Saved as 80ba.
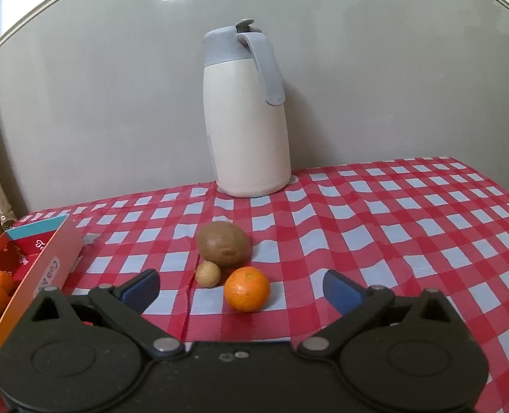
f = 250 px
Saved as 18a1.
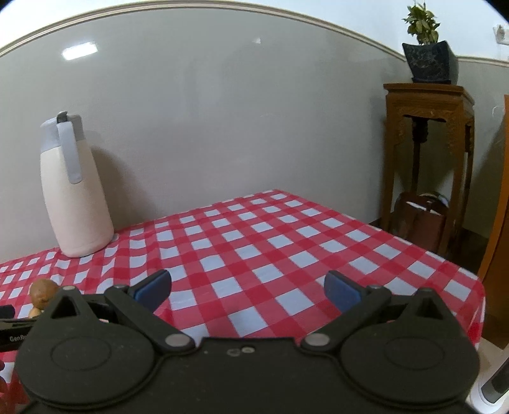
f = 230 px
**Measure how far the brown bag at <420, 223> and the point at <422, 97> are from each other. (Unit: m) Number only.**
0.410

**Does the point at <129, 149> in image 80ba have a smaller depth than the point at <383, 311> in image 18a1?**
No.

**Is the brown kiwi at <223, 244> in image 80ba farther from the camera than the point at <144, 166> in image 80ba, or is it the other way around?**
point at <144, 166> in image 80ba

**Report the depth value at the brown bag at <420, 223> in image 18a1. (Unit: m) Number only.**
0.633

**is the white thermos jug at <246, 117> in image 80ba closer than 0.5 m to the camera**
Yes.

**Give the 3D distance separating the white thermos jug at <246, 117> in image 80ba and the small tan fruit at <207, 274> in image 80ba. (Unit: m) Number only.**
0.215

